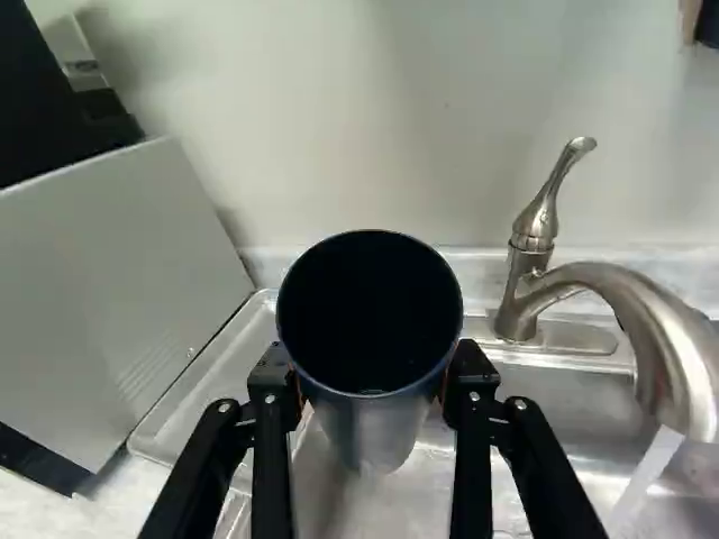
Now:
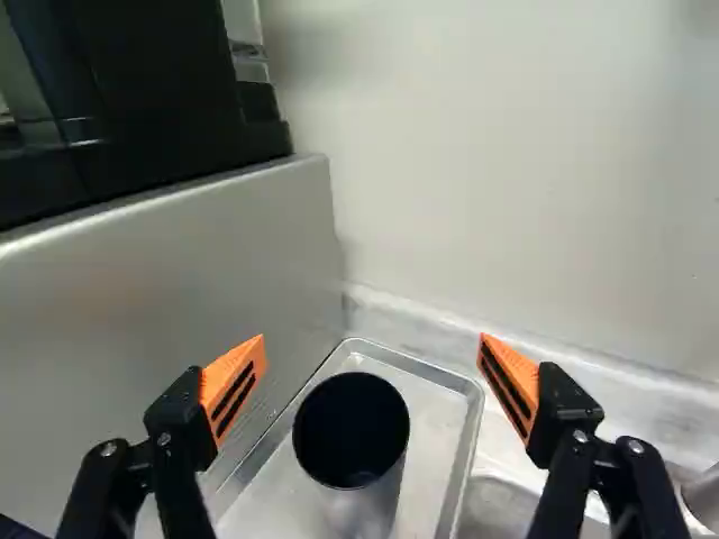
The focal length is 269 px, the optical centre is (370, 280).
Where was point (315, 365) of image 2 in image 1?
[227, 314]
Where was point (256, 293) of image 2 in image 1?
[136, 250]
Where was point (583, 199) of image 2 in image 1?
[370, 129]
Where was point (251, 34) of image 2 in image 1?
[83, 52]
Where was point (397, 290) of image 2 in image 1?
[286, 241]
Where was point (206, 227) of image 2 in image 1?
[70, 200]
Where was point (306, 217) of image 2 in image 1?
[169, 187]
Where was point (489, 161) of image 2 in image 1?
[301, 115]
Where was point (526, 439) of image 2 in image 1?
moved
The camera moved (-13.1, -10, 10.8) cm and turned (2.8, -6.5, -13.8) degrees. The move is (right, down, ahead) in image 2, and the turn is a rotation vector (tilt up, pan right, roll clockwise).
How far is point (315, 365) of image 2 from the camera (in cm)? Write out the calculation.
Same point in image 1: (227, 314)
Lens distortion: small
With the camera's turn undone = (227, 314) rotated by (-2.8, 6.5, 13.8) degrees = (258, 295)
Parallax in y = 295 - 365 = -70 px
Pixels from centre = 295 - 280 = 15 px
Depth = (focal length · move down - pixels from centre · move ahead) / parallax = (269 · (-10) - 15 · 10.8) / (-70) = (-2690 - 162) / (-70) = -2852 / (-70) = 40.7 cm
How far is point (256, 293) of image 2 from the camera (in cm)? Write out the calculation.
Same point in image 1: (136, 250)
Lens distortion: small
With the camera's turn undone = (136, 250) rotated by (-2.8, 6.5, 13.8) degrees = (197, 219)
Parallax in y = 219 - 293 = -74 px
Pixels from centre = 219 - 280 = -61 px
Depth = (focal length · move down - pixels from centre · move ahead) / parallax = (269 · (-10) - (-61) · 10.8) / (-74) = (-2690 - (-658.8)) / (-74) = -2031.2 / (-74) = 27.4 cm
